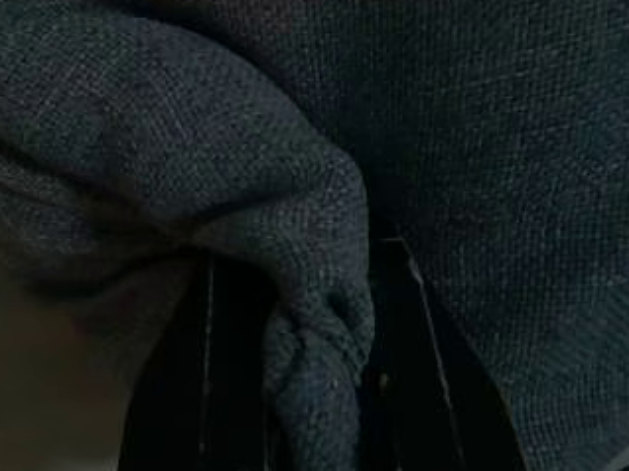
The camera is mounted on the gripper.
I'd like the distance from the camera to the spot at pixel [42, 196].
Its depth is about 3.5 inches.

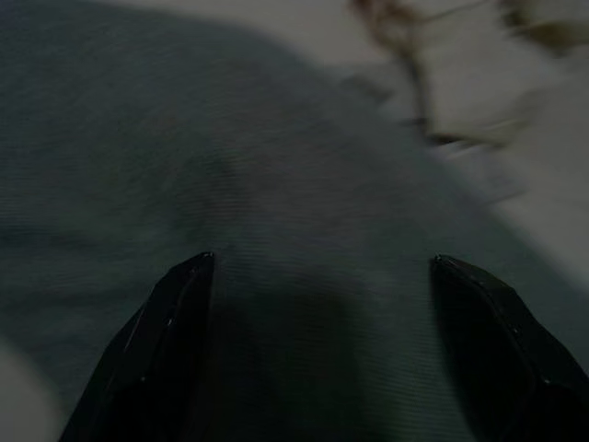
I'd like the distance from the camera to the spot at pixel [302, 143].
Its depth is about 4.8 inches.

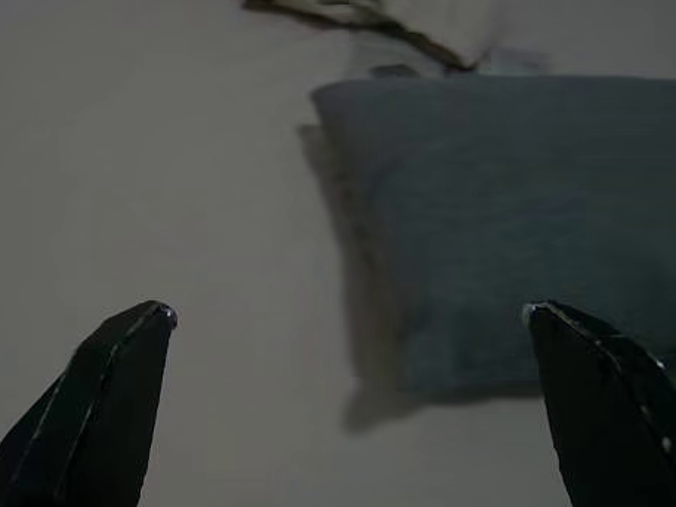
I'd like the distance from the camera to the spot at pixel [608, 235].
Its depth is about 12.7 inches.

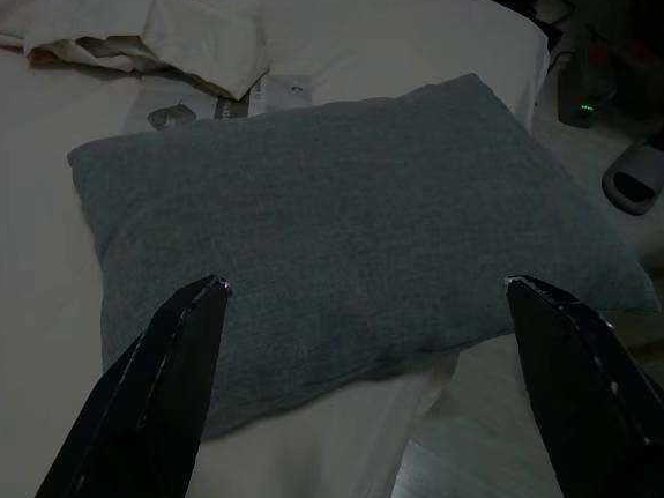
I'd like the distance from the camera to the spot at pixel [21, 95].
Its depth is about 21.0 inches.

